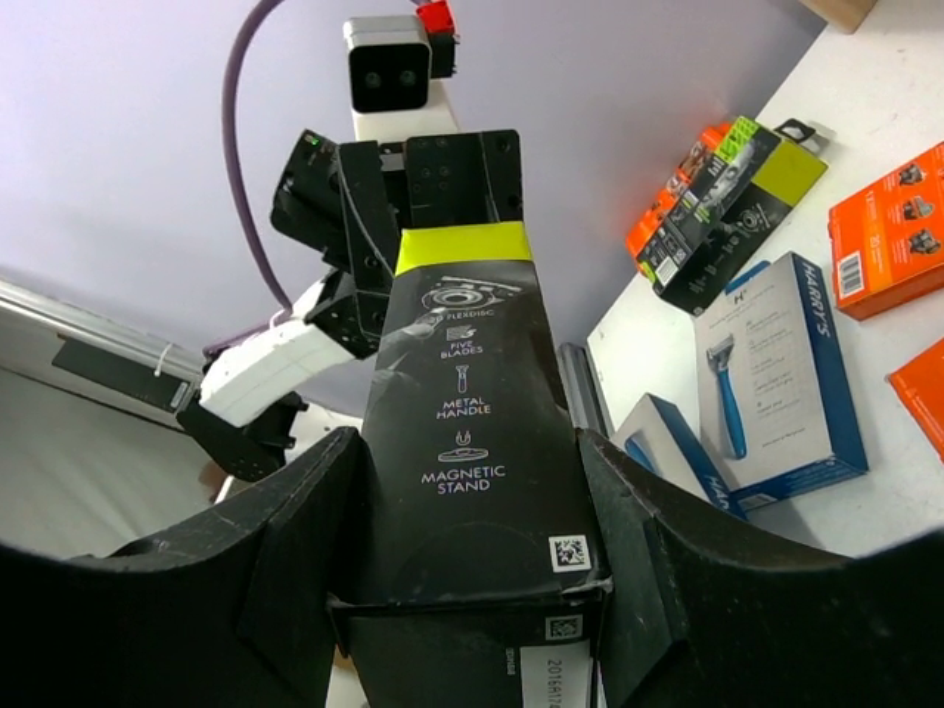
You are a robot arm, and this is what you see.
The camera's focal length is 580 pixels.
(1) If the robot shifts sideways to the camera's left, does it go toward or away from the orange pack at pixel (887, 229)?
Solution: Away from
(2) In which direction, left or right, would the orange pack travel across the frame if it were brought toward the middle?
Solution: Left
